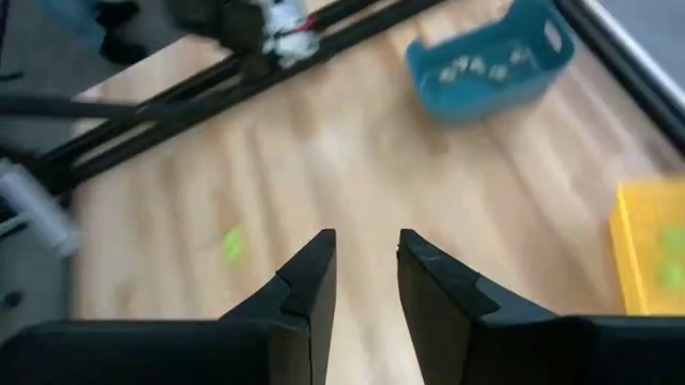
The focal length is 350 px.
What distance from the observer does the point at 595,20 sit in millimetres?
380

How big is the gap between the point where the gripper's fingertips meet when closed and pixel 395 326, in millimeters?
271

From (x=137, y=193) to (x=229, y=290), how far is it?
219mm

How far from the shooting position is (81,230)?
1.674 ft

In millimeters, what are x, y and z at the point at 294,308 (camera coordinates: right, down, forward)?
(-8, 21, 62)

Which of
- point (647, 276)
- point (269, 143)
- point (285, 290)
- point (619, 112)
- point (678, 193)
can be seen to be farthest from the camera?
point (269, 143)

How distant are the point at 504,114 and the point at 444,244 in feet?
0.529

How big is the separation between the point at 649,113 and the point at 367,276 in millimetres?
326

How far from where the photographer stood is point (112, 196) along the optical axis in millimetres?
514

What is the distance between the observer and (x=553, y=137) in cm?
36.5

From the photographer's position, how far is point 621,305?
11.93 inches

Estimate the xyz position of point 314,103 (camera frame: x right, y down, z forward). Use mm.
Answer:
(-35, -117, 465)

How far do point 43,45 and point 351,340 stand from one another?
2077mm

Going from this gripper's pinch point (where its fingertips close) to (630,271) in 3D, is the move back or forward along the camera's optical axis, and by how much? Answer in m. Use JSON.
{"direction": "forward", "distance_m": 0.163}

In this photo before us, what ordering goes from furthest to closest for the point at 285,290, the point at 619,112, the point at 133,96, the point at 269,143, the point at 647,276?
the point at 133,96
the point at 269,143
the point at 619,112
the point at 647,276
the point at 285,290

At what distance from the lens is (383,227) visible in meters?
0.385

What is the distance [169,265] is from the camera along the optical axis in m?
0.447

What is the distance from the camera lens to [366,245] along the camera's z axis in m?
0.384

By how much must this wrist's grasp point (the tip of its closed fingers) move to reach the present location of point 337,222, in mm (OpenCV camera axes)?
(-14, 18, 293)

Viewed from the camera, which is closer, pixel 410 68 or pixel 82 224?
pixel 410 68

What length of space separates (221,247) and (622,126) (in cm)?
46.3

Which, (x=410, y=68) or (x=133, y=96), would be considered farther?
(x=133, y=96)

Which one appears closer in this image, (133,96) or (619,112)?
(619,112)

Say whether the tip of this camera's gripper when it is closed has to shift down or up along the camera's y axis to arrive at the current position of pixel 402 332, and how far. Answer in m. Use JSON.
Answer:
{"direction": "down", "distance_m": 0.122}

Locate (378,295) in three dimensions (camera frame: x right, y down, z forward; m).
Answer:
(0.039, 0.109, 0.363)

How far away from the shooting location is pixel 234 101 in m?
0.497

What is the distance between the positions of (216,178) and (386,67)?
26.8 cm
